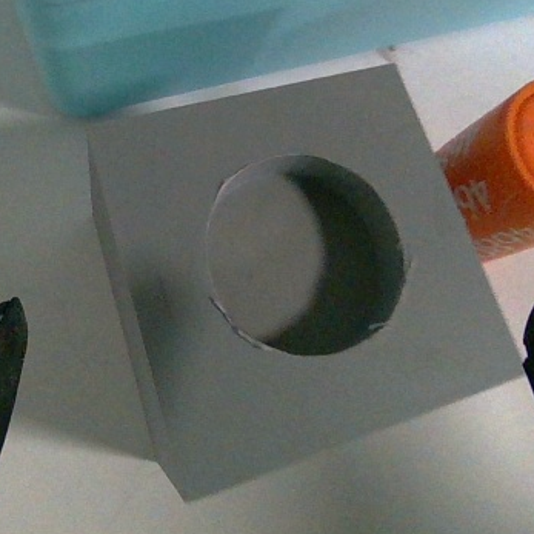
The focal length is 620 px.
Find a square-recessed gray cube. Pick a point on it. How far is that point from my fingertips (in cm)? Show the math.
Where the fingertips would meet: at (261, 307), depth ≈ 10.2 cm
Square-recessed gray cube: at (397, 334), depth ≈ 14.5 cm
Forward = object depth - fingertip depth = 14.5 - 10.2 = 4.3 cm
Right of the fingertips ≈ 3.6 cm
Down from the fingertips ≈ 1.6 cm
Straight-line distance = sqrt(forward^2 + right^2 + down^2) = sqrt(4.3^2 + 3.6^2 + 1.6^2) = 5.8 cm
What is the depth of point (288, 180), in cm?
16.3
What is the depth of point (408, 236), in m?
0.155
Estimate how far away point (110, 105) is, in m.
0.233
